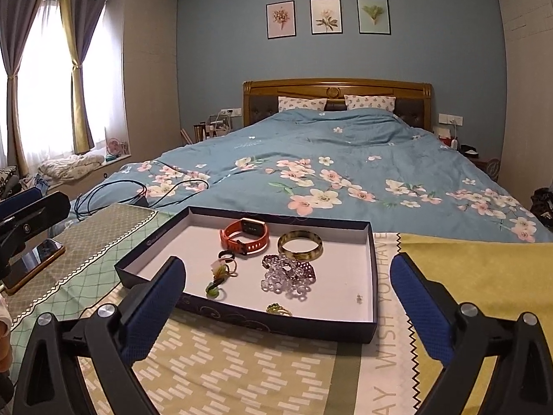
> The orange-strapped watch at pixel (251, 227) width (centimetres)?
7.0 centimetres
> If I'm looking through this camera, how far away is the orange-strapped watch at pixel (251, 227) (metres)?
0.375 metres
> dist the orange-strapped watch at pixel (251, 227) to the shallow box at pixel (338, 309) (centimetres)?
18.5 centimetres
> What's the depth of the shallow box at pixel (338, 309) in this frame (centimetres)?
23.8 centimetres
